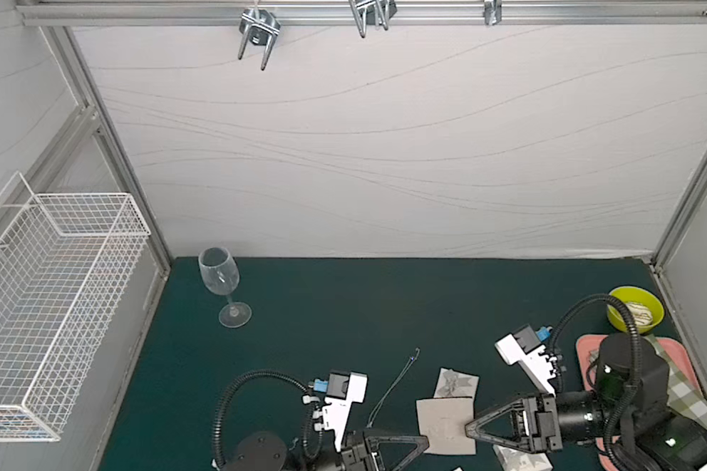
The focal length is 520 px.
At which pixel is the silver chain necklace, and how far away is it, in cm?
(386, 395), 101.2 cm
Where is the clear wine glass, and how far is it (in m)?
(218, 266), 0.988 m
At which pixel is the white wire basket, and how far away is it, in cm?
(6, 338), 70.1 cm
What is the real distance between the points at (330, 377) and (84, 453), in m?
0.61
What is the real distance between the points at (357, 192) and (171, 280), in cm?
48.3
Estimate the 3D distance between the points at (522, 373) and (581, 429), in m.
0.10
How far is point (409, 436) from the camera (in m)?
0.64
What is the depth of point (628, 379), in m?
0.53
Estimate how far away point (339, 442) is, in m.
0.61
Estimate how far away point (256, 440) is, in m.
0.56
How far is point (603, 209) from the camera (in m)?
1.16
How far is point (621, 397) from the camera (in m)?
0.57
